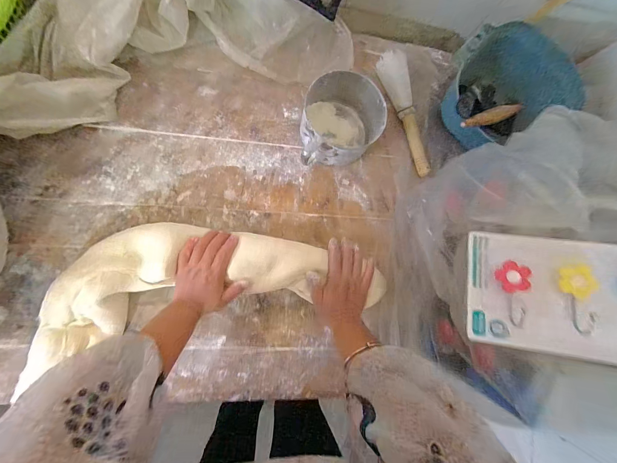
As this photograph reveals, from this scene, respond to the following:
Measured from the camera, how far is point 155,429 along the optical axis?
30.4cm

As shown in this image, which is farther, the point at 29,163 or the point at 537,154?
the point at 29,163

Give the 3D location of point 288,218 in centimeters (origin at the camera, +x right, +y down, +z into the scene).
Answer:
(-4.0, -2.5, 54.8)

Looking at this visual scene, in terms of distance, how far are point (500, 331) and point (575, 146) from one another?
23.5 cm

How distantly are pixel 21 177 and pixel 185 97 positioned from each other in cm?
31.0

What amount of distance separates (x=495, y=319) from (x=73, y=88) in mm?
733

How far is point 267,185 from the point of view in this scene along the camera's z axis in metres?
0.544

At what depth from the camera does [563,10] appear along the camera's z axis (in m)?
0.569

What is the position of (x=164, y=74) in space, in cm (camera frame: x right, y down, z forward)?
(-27.4, -29.8, 53.4)

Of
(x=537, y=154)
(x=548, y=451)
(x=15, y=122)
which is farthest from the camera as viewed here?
(x=548, y=451)

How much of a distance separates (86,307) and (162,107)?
0.371 m

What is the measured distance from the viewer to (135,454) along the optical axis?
0.278 m

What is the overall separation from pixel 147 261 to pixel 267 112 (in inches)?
13.98

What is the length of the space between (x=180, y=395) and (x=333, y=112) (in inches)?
23.93

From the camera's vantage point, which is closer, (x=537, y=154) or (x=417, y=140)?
(x=537, y=154)

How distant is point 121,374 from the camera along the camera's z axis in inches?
12.11

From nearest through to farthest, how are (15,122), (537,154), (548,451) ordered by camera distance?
(537,154) → (15,122) → (548,451)

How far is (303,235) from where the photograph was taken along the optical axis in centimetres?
55.2

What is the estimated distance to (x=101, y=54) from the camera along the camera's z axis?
1.507ft

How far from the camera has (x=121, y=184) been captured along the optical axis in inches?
20.01

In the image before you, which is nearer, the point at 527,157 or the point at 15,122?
the point at 527,157

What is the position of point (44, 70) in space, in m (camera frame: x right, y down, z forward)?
(-0.456, -0.277, 0.483)

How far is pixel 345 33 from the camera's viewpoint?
1.880 feet
